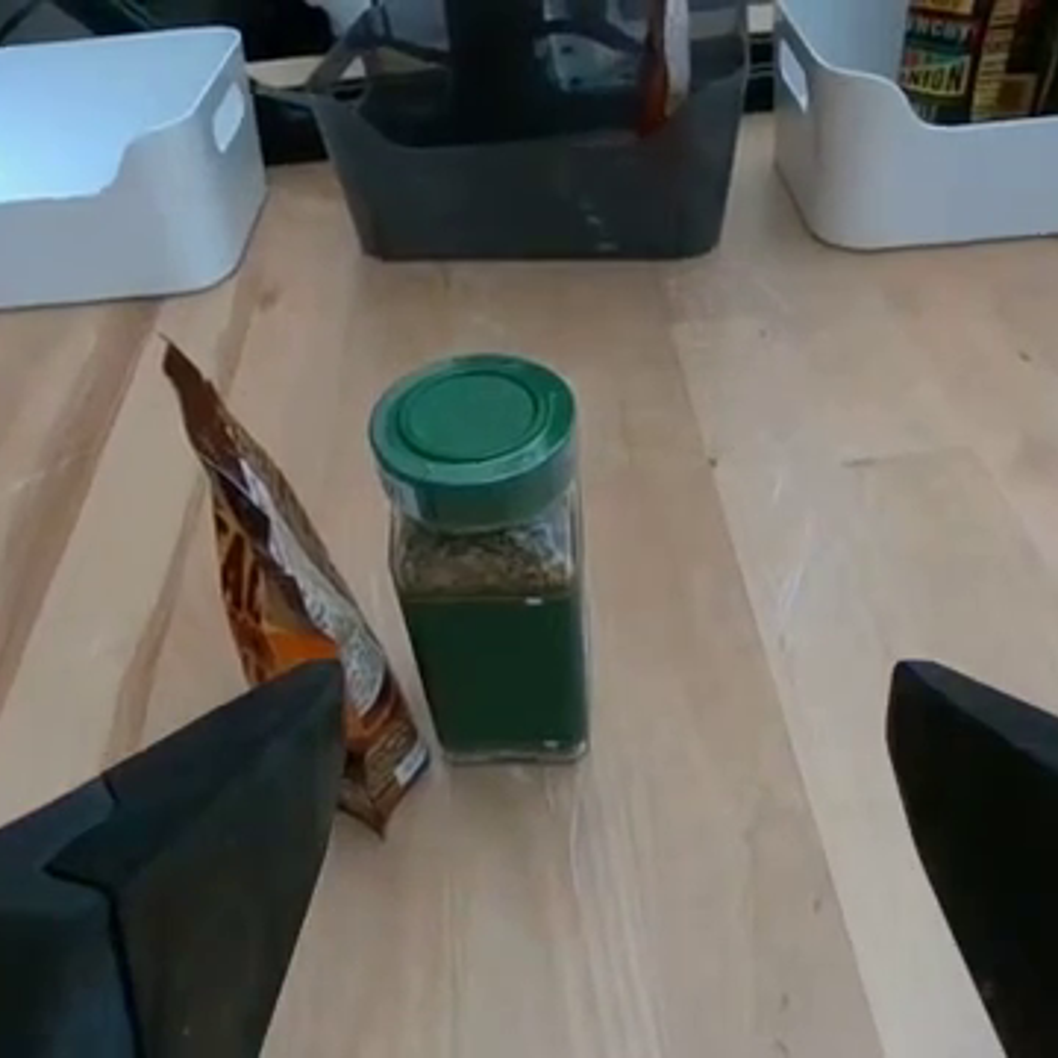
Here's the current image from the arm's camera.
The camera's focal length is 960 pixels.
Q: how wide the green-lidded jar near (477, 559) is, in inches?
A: 1.7 inches
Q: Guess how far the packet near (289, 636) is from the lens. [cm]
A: 19.9 centimeters
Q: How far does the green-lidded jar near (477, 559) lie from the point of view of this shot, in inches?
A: 8.2 inches
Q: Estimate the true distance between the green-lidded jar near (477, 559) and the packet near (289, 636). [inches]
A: 1.7 inches
